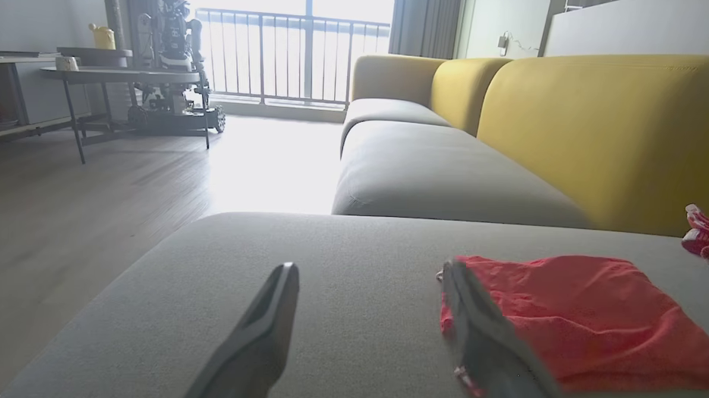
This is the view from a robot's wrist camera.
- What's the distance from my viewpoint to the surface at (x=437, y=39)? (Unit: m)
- ~3.75 meters
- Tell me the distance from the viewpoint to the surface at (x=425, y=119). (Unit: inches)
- ~78 inches
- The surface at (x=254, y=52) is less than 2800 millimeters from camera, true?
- no
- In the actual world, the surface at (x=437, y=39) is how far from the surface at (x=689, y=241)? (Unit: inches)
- ~143 inches
